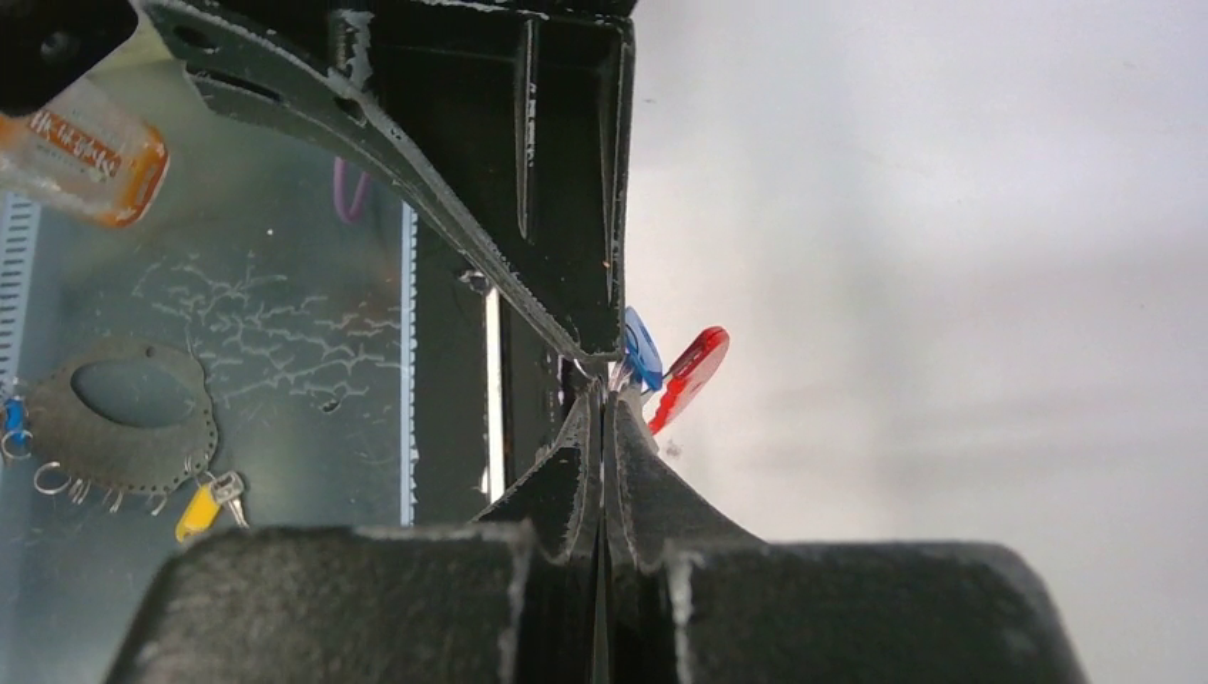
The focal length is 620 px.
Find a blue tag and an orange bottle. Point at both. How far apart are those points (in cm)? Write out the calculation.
Blue tag: pixel (643, 359), depth ~ 16.8 cm
Orange bottle: pixel (81, 150), depth ~ 45.6 cm
Offset across the image ~ 43.2 cm
Depth offset = 45.6 - 16.8 = 28.8 cm
Distance = sqrt(offset across the image**2 + depth offset**2) = sqrt(43.2**2 + 28.8**2) = 51.9 cm
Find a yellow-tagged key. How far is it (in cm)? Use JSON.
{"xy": [202, 509], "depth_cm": 47.0}
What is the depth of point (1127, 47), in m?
0.508
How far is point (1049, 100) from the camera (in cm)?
50.3
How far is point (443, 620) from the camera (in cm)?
3.0
